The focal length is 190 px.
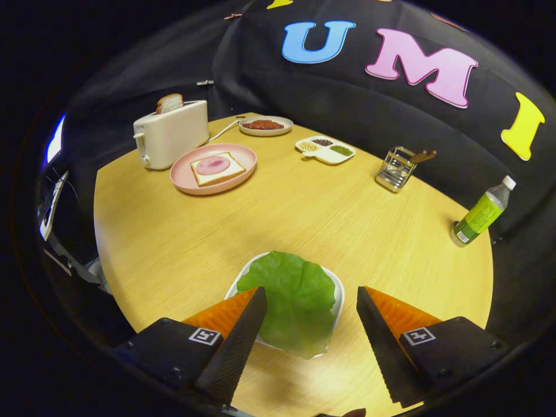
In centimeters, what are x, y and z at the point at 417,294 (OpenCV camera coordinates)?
(20.8, 15.4, 20.4)

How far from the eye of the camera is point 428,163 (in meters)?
0.473

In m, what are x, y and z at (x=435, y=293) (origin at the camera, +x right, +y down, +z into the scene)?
(0.246, 0.162, 0.198)

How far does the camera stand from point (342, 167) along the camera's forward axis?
0.483 metres

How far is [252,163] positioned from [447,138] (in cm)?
59.3

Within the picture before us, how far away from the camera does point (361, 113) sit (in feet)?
1.768

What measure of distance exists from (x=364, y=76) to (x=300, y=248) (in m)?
0.651

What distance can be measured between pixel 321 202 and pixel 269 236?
13.9 cm

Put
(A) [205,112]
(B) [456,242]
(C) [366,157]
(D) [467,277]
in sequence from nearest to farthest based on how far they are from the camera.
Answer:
(D) [467,277], (B) [456,242], (A) [205,112], (C) [366,157]

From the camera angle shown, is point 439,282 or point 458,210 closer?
point 439,282

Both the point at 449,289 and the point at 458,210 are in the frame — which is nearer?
the point at 449,289

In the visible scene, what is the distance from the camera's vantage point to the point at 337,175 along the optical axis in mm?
449

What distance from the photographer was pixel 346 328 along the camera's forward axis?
182 mm

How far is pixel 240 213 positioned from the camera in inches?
13.38

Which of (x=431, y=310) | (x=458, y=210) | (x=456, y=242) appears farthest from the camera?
(x=458, y=210)

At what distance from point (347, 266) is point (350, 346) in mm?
136

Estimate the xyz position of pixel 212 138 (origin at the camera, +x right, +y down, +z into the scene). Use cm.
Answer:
(-23.1, -26.7, 57.4)

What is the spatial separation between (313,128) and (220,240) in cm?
65.4

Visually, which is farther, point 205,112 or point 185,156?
point 205,112

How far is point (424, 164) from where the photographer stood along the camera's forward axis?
48.6 centimetres

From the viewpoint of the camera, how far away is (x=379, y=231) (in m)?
0.308

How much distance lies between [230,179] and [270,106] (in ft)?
2.184

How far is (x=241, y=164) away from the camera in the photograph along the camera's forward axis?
439 millimetres
